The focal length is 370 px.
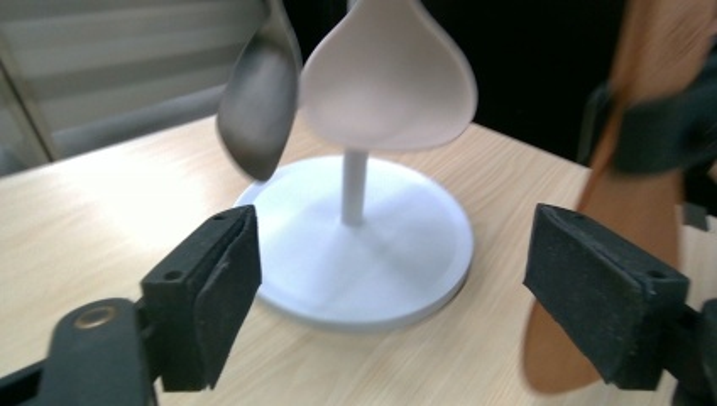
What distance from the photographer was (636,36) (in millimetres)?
101

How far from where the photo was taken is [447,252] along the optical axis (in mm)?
298

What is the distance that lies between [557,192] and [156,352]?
41.5 cm

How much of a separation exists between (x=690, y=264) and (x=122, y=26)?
5.058ft

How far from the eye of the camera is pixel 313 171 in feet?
1.233

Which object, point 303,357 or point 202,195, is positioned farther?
point 202,195

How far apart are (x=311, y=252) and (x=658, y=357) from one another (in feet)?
0.795

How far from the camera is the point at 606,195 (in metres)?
0.123

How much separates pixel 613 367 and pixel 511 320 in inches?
8.29

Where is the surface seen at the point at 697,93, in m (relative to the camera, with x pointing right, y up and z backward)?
(0.096, 0.031, -0.103)

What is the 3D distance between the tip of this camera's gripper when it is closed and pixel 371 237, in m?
0.195

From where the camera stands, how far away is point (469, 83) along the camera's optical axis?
0.185 metres

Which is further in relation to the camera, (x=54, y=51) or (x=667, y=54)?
(x=54, y=51)

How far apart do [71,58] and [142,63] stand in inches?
8.30

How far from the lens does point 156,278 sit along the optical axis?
6.4 cm

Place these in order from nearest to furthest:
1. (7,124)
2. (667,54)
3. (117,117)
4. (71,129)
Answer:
(667,54) → (7,124) → (71,129) → (117,117)

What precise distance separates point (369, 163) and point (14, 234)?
31.5 cm

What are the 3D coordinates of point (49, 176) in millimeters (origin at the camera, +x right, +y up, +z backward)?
(-303, 26, -357)

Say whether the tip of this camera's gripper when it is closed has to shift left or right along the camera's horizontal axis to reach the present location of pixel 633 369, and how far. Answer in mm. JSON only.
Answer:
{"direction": "right", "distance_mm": 40}

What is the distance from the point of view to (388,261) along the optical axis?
0.288 metres

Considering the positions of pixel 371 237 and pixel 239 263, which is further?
pixel 371 237

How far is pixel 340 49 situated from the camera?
18.9 centimetres

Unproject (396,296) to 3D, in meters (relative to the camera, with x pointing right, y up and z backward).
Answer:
(0.027, -0.066, -0.260)

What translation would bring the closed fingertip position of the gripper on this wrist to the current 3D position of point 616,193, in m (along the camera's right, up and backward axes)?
(0.078, 0.011, -0.011)

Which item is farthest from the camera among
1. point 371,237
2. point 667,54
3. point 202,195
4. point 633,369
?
point 202,195

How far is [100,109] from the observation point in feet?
4.177

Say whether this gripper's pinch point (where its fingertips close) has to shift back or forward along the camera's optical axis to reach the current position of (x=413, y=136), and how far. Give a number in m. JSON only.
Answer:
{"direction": "forward", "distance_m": 0.075}
